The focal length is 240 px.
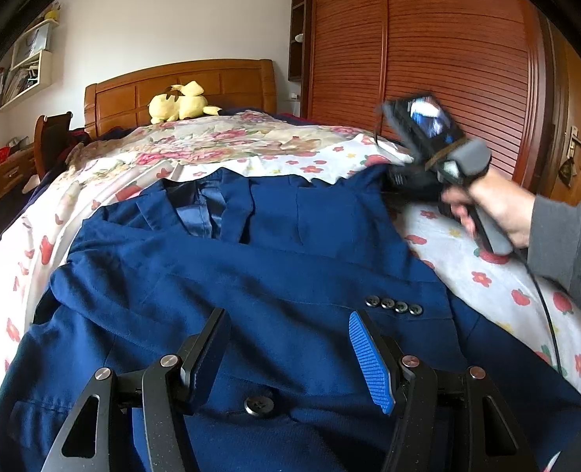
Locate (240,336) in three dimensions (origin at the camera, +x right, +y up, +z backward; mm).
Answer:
(-33, -65, -147)

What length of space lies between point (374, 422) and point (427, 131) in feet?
0.778

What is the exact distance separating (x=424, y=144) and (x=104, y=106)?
170.1cm

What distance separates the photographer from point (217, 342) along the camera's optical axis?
0.086m

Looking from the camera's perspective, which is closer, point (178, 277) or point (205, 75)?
point (178, 277)

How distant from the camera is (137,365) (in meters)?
0.119

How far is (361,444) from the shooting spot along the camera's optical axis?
0.092 meters

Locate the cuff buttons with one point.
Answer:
(394, 305)

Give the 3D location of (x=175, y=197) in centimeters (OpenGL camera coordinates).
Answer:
(-15.3, 5.3, -30.1)

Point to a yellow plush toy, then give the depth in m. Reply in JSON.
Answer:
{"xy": [180, 104], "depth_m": 1.133}

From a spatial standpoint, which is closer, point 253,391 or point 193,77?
point 253,391

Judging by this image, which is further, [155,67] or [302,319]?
[155,67]

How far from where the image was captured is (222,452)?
8.2cm

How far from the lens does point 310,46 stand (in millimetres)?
1183

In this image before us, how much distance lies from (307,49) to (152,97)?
995 mm

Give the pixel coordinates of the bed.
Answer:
(488, 283)

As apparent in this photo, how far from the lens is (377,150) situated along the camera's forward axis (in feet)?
1.758

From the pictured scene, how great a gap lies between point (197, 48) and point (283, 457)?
1.823 metres

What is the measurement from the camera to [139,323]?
0.146 m

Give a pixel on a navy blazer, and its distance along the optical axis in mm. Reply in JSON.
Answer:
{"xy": [252, 267], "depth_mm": 203}

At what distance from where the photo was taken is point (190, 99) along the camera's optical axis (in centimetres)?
112.7
